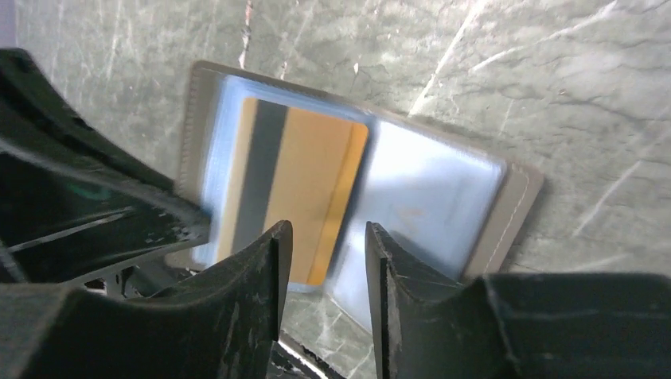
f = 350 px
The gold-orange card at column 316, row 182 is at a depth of 15.9cm.
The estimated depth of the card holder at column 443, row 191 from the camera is 14.1cm.
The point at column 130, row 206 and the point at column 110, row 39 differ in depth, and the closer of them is the point at column 130, row 206.
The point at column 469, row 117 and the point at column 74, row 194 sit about 16.8cm from each other.
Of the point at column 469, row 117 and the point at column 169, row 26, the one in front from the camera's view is the point at column 469, row 117.
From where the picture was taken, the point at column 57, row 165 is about 13.8cm away.
